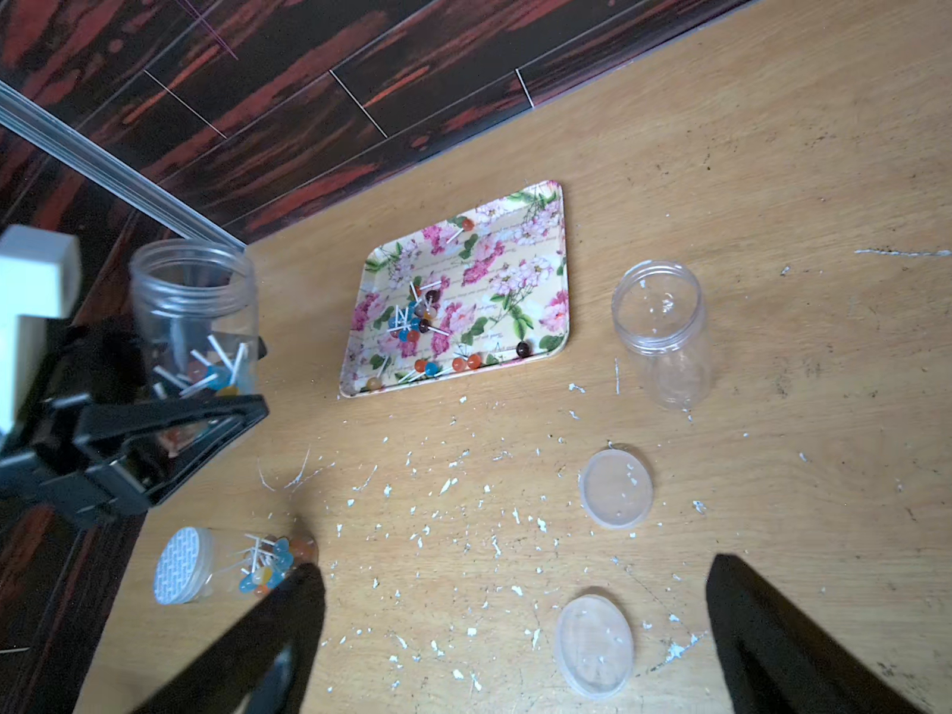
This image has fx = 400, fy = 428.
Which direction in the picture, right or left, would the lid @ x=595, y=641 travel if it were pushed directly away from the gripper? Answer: right
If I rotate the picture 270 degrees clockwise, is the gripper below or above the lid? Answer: below
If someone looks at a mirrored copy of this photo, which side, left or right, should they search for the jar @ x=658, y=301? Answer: left
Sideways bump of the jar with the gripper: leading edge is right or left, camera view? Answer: right
